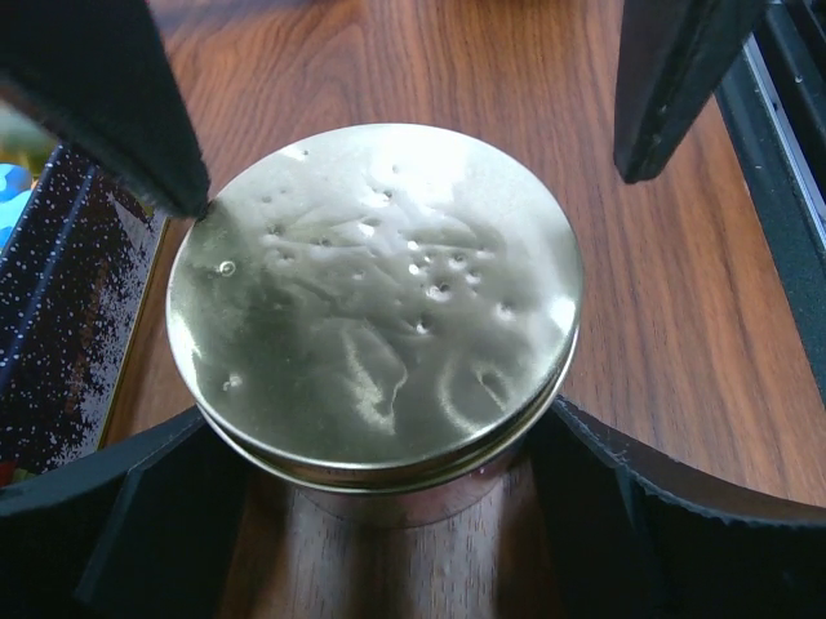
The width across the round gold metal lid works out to 0.079 m.
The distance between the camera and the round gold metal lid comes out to 0.095 m.
